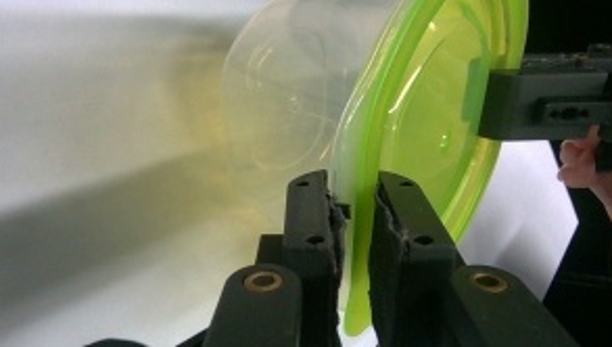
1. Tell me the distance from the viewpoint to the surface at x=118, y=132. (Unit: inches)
5.6 inches
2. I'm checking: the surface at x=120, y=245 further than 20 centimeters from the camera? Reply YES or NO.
NO
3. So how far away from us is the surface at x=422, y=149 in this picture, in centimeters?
16.0 centimeters
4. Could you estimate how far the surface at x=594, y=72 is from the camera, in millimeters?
151 millimeters
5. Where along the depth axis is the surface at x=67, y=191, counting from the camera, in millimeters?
126 millimeters
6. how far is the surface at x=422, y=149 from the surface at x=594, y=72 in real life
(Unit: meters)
0.061 meters
